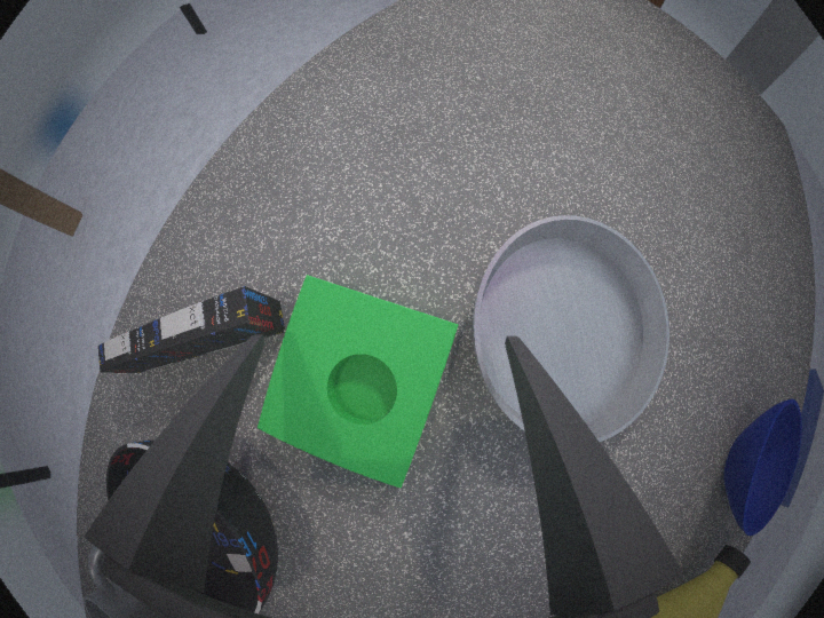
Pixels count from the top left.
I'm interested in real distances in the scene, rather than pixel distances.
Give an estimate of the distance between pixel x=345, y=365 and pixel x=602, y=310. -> 12.4 centimetres
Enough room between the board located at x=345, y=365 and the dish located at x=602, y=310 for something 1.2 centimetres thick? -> No
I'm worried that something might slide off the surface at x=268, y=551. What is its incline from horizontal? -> 80 degrees
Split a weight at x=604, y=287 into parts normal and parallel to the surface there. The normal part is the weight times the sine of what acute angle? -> 90 degrees
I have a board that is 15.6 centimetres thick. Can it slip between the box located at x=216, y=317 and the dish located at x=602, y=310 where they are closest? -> No
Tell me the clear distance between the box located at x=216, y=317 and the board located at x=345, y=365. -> 0.9 centimetres
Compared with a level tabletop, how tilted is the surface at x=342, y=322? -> 0 degrees
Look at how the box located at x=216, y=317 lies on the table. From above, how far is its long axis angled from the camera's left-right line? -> 15 degrees
